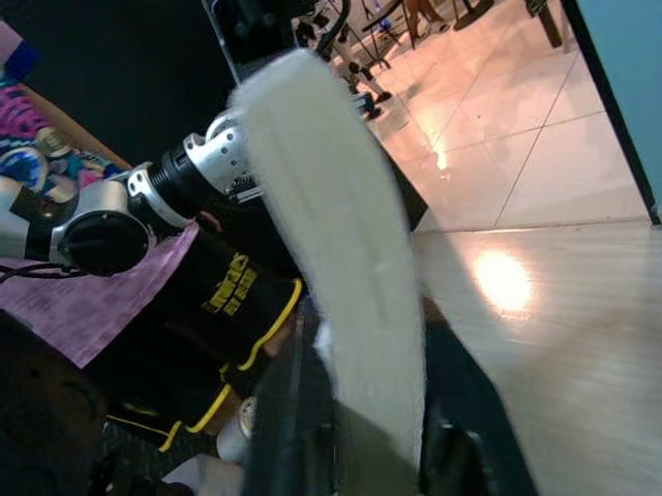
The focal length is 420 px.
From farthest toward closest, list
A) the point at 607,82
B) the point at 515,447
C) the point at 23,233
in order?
1. the point at 607,82
2. the point at 23,233
3. the point at 515,447

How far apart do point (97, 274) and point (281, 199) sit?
35.1cm

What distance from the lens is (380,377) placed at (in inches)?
2.58

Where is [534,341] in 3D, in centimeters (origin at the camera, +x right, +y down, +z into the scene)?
(44.0, 21.6, 90.3)

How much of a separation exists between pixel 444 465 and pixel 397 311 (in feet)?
0.078

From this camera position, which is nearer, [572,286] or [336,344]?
[336,344]

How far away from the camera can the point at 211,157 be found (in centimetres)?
32.4

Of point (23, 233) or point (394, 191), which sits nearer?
point (394, 191)

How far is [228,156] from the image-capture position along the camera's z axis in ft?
1.059

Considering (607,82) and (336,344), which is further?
(607,82)

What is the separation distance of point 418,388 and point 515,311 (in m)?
0.990

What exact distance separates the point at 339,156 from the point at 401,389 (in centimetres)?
3.7

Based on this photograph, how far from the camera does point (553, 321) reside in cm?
90.5

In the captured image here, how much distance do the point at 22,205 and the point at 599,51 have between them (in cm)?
100.2

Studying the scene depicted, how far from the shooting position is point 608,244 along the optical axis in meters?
0.929

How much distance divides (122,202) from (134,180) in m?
0.021

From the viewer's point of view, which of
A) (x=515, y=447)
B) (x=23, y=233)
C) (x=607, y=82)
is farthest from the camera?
(x=607, y=82)

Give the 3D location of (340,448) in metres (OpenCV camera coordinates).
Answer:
(0.002, 0.034, 0.068)

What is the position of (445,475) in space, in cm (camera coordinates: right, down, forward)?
(1.7, 3.4, 6.1)

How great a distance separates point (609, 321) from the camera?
863 millimetres

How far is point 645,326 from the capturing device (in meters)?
0.840

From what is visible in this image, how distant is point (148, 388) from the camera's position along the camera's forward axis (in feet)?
2.926

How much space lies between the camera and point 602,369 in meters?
0.846
